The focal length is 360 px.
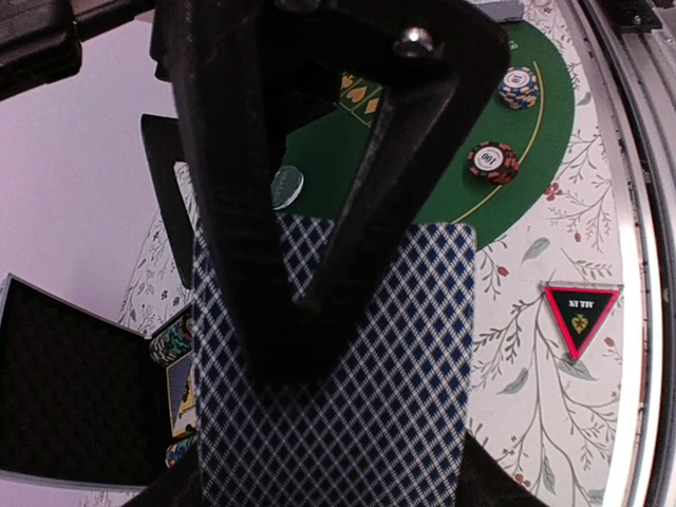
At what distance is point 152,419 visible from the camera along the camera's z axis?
1.148 feet

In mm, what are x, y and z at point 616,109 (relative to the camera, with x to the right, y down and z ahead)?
(286, -142, 271)

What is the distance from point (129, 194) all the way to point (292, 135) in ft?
1.11

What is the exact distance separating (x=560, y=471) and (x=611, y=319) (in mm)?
115

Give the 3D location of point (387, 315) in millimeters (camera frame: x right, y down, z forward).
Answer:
(10, 13, 70)

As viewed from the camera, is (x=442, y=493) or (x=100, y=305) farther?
(x=100, y=305)

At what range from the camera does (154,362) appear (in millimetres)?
394

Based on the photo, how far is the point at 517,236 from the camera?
27.4 cm

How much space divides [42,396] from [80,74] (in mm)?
540

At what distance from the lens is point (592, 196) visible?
0.25 metres

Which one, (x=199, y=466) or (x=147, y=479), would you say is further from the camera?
(x=147, y=479)

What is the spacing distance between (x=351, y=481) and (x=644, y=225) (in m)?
0.31

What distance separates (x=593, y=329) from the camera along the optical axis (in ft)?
0.69

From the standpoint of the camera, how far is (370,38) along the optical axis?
0.05 metres

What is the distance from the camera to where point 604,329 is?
0.680ft

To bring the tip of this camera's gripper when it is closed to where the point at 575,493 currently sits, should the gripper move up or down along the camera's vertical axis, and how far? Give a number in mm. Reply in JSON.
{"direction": "down", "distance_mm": 117}

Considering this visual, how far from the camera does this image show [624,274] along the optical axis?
0.21 m

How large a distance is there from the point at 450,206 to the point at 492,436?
0.656 feet

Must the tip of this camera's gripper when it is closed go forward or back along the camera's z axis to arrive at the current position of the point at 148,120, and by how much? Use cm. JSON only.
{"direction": "forward", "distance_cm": 4.0}

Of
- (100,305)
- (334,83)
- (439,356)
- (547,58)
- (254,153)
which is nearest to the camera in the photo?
(254,153)

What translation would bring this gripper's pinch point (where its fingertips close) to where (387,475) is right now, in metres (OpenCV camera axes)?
(0.010, -0.006, -0.031)

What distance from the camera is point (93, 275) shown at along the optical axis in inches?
20.72

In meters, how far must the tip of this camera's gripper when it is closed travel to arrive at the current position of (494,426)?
0.19

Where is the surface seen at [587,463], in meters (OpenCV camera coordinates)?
(0.173, 0.147, 0.175)

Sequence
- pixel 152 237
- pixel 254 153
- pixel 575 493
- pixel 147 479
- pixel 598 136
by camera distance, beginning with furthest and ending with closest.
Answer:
pixel 152 237 → pixel 147 479 → pixel 598 136 → pixel 575 493 → pixel 254 153

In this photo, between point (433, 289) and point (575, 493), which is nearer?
point (433, 289)
